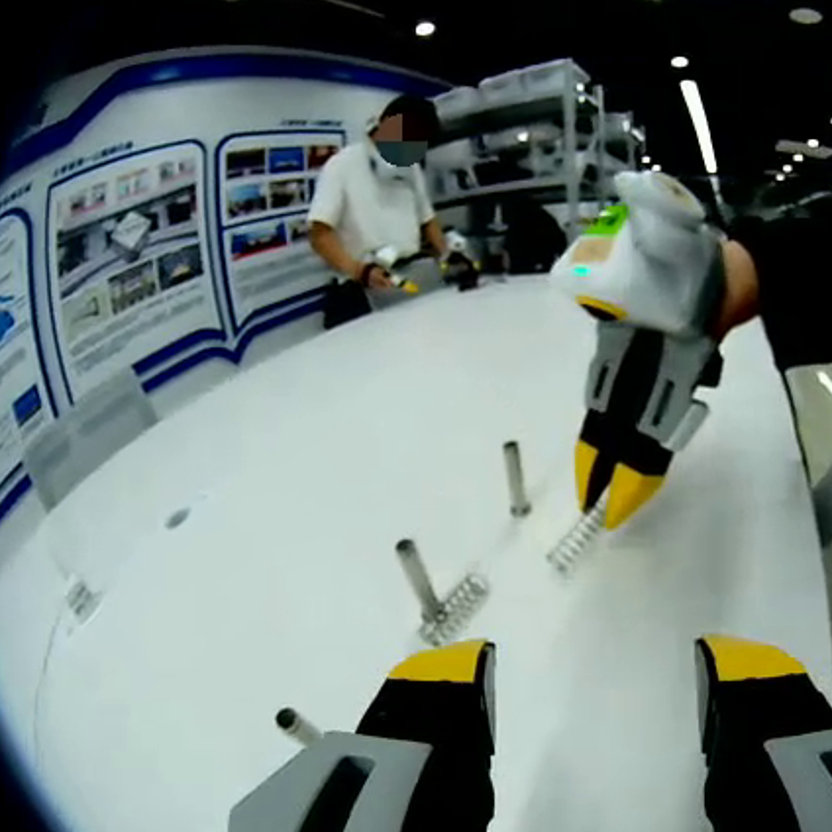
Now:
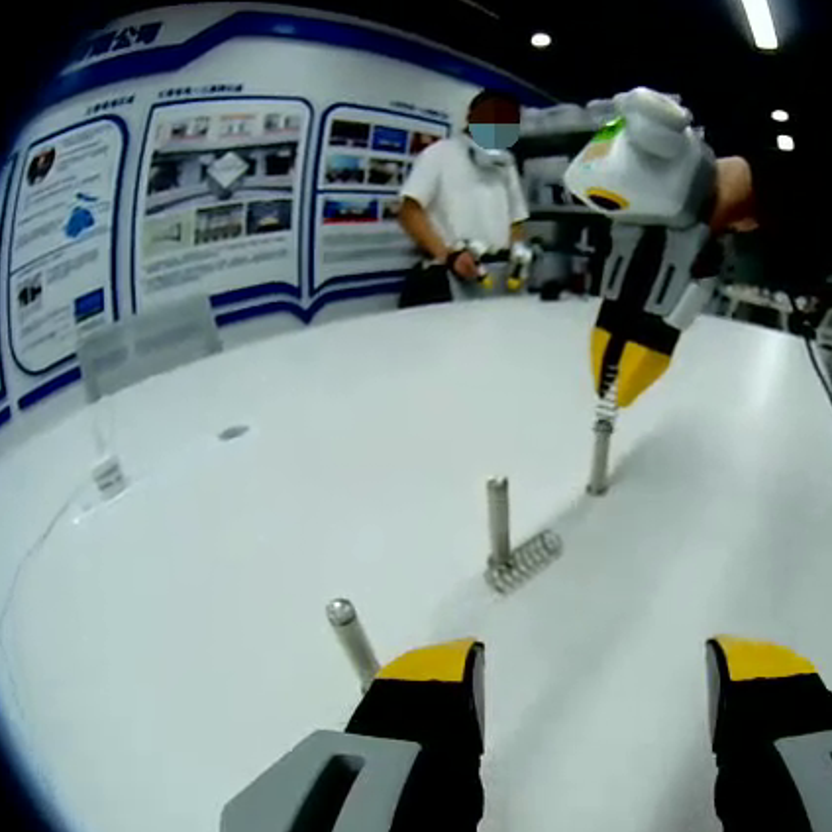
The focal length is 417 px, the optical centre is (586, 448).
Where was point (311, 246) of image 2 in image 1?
[226, 285]
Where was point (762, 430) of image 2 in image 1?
hidden
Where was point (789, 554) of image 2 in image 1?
[728, 542]
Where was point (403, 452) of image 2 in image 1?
[333, 505]
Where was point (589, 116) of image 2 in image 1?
[484, 95]
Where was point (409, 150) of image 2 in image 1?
[307, 165]
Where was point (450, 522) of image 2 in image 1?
[385, 577]
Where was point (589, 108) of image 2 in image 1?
[482, 88]
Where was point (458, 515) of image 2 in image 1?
[391, 566]
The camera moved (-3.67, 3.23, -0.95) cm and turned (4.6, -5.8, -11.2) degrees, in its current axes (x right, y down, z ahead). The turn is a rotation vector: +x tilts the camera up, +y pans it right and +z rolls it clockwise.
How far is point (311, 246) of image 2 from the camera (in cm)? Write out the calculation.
Same point in image 1: (226, 285)
Lens distortion: too large to triangulate
Depth ≈ 163.2 cm
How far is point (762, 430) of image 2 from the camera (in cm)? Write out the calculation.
Same point in image 1: hidden, so can't triangulate
Depth ≈ 48.0 cm
